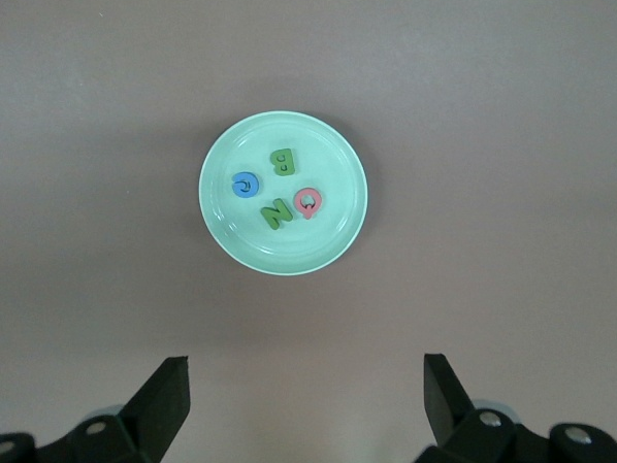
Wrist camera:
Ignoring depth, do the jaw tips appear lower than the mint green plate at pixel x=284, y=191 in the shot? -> yes
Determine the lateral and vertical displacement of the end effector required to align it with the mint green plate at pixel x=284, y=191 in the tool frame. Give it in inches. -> left 1.8 in, up 2.1 in
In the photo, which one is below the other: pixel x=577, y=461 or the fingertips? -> pixel x=577, y=461
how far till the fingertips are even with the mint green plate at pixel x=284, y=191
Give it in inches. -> about 13.1 in
